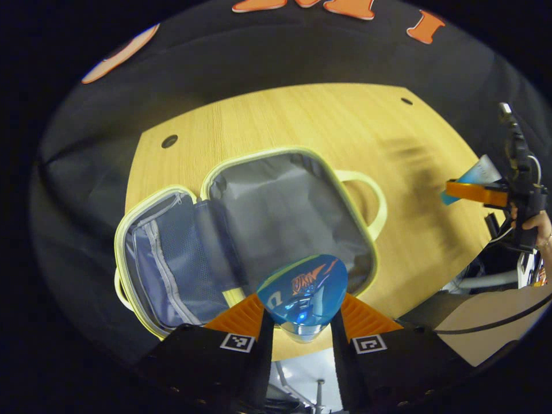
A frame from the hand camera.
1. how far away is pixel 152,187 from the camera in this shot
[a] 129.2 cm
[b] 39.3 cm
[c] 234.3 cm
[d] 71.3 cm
b
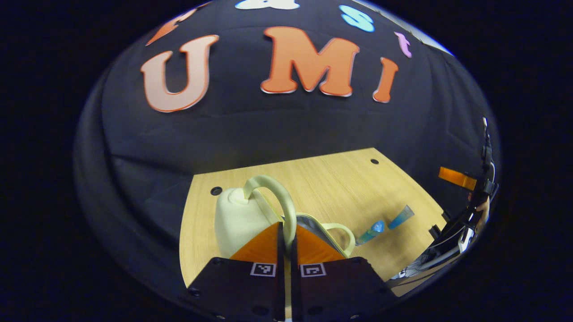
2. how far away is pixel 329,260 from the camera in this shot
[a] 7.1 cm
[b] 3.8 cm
a
